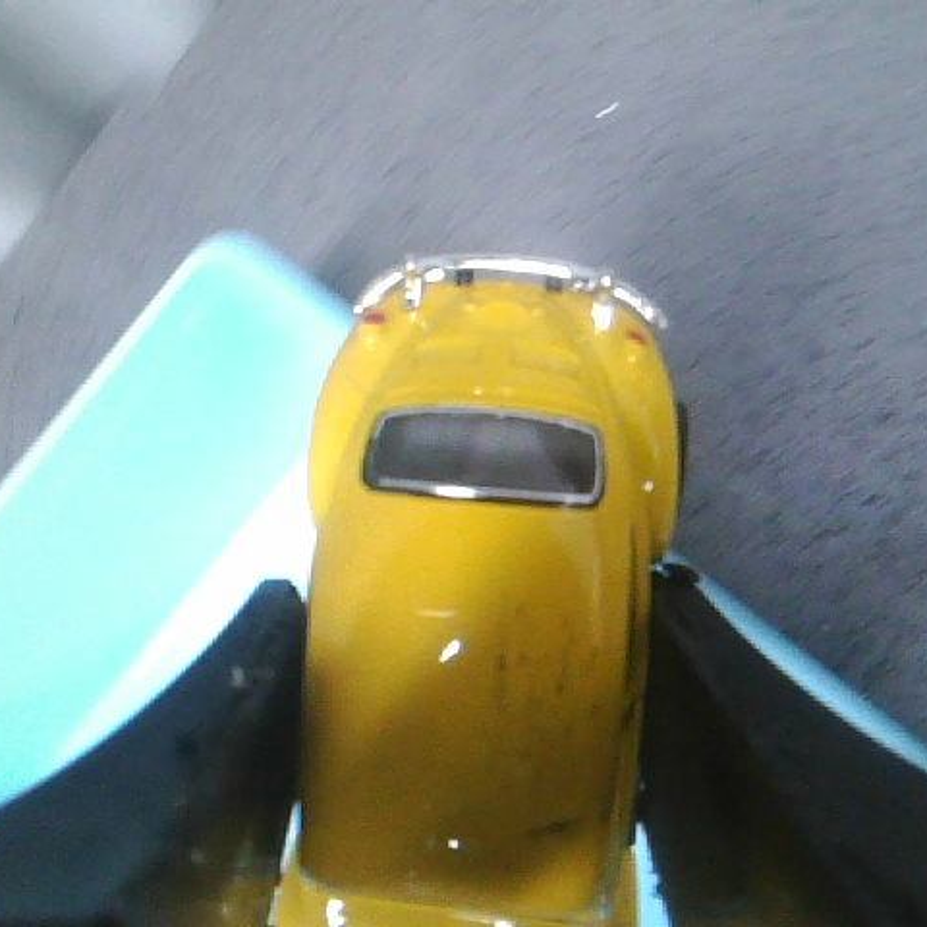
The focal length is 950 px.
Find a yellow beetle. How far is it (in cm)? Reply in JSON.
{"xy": [497, 445], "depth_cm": 10.3}
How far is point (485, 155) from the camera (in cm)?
36.0
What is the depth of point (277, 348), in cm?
28.3
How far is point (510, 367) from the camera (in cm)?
11.0
